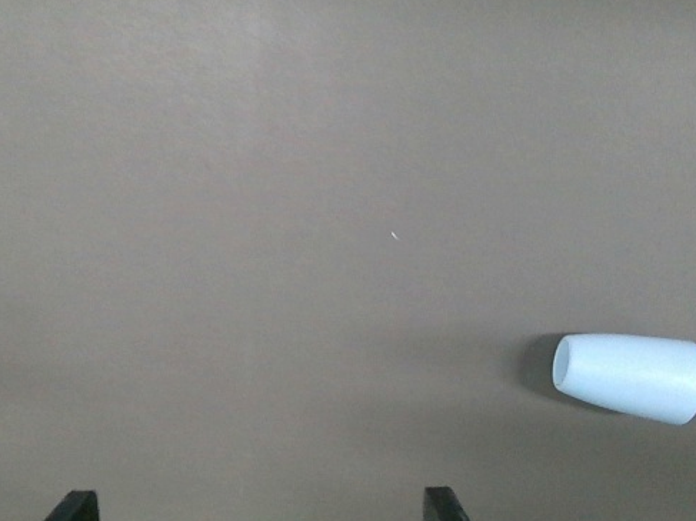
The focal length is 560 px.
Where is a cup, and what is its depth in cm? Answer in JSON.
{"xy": [648, 377], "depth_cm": 47.4}
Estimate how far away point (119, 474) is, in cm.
62.4
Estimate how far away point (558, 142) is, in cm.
49.4
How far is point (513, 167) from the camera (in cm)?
50.3
